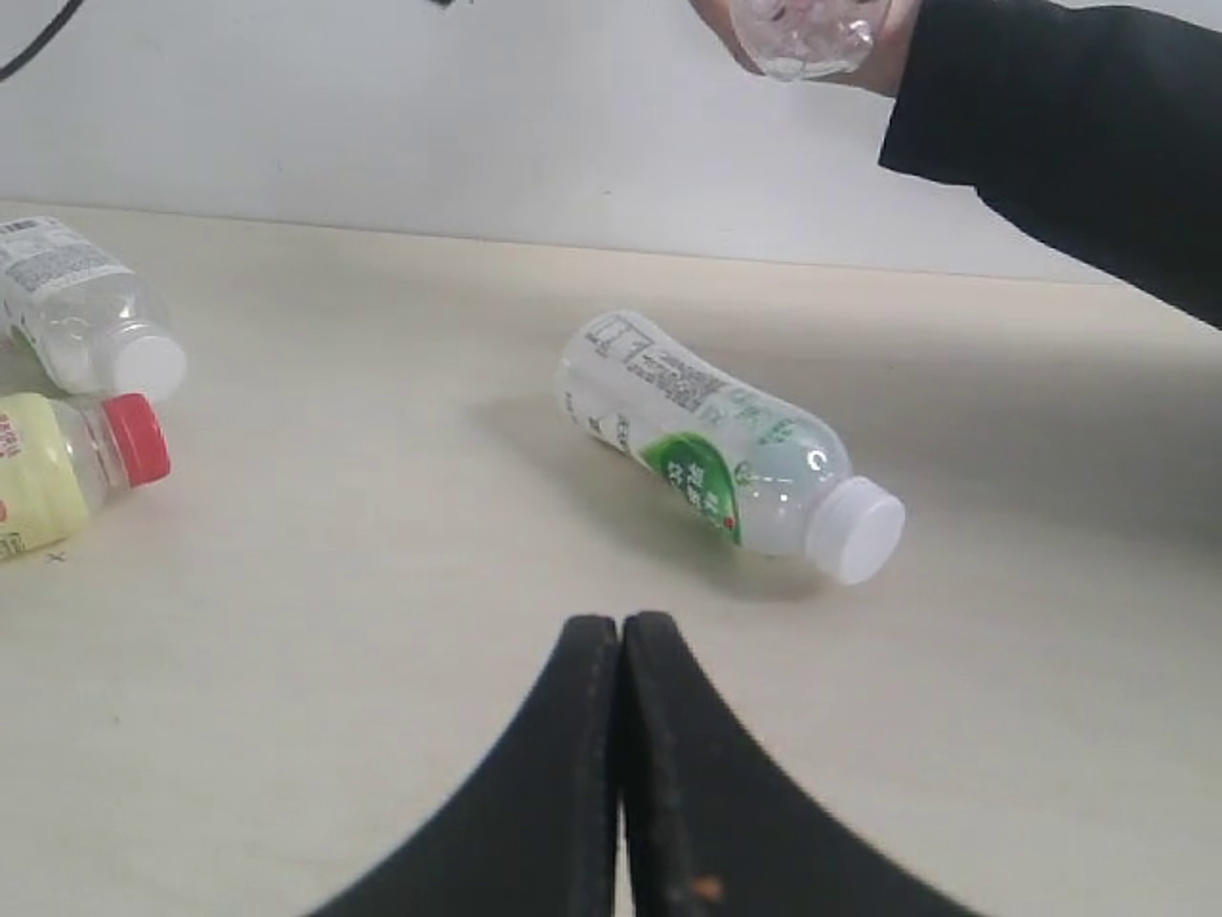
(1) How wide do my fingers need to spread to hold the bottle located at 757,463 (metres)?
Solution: roughly 0.056 metres
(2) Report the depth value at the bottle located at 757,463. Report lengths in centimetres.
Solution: roughly 36.4 centimetres
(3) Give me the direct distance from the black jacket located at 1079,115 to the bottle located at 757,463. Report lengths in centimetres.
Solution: roughly 19.8 centimetres
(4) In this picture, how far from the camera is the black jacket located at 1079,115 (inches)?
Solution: roughly 15.3 inches
